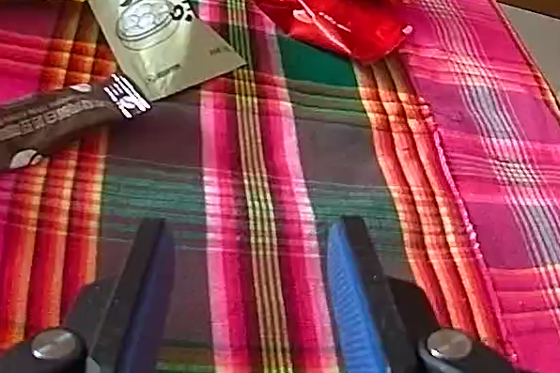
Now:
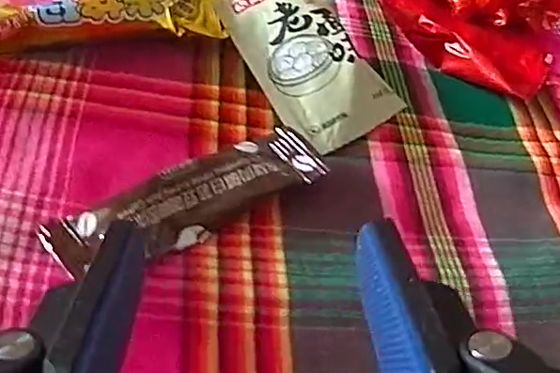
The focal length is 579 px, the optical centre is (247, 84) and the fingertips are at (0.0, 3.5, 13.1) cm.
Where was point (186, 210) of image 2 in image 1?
[22, 136]
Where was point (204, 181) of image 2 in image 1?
[39, 113]
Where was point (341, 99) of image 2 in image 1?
[176, 52]
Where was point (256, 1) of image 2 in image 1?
out of view
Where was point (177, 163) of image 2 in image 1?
[19, 97]
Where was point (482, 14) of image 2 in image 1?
out of view
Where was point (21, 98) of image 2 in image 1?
out of view
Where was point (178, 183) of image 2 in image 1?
[16, 113]
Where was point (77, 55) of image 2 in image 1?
out of view
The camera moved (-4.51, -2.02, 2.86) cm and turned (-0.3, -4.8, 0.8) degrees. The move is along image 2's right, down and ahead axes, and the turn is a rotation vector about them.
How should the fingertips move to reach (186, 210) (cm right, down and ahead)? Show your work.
Match in image 1: (22, 136)
Lens distortion: too large to triangulate
Depth ≈ 17.4 cm
Right of the camera = (x - centre x) * depth / focal length = (186 - 247) * 17.4 / 579 = -1.8 cm
Down from the camera = (y - centre y) * depth / focal length = (210 - 84) * 17.4 / 579 = 3.8 cm
Offset = (right, down, depth) - fingertips = (-1.8, 3.8, 17.4) - (0.0, 3.5, 13.1) = (-1.8, 0.3, 4.3) cm
Would the fingertips close on that exact spot? no
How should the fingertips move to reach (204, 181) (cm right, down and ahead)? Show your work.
Match in image 1: (39, 113)
Lens distortion: too large to triangulate
Depth ≈ 17.9 cm
Right of the camera = (x - centre x) * depth / focal length = (204 - 247) * 17.9 / 579 = -1.3 cm
Down from the camera = (y - centre y) * depth / focal length = (181 - 84) * 17.9 / 579 = 3.0 cm
Offset = (right, down, depth) - fingertips = (-1.3, 3.0, 17.9) - (0.0, 3.5, 13.1) = (-1.3, -0.5, 4.8) cm
Would the fingertips close on that exact spot? no
